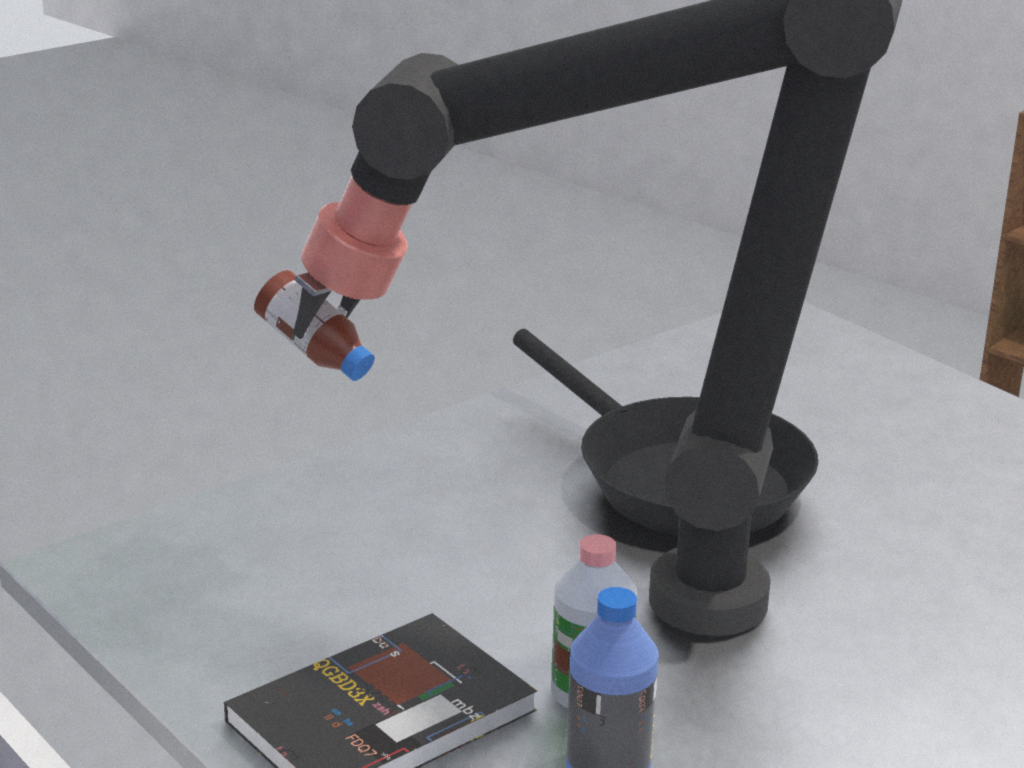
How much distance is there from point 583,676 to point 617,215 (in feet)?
11.428

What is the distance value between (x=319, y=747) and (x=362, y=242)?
43.3 cm

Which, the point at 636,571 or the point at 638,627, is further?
the point at 636,571

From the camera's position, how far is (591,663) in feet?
4.636

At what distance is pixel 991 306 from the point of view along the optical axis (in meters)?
3.128

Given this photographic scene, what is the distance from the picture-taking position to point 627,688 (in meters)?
1.413

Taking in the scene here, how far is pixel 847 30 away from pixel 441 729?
2.089 ft

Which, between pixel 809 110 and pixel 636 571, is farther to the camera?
pixel 636 571

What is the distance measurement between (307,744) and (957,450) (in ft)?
2.767

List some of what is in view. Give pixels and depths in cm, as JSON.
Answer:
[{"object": "bottle", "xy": [612, 688], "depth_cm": 141.1}]

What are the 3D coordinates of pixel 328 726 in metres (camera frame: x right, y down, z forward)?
(-0.149, 0.277, 1.498)

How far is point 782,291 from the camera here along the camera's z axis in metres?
1.520

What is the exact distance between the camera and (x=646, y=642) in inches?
56.07

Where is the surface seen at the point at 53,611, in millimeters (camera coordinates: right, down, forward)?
(-415, 206, 1674)

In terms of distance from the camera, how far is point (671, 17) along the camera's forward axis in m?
1.463

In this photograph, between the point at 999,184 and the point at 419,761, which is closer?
the point at 419,761

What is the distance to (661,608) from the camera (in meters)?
1.671

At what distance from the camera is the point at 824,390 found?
6.896 ft
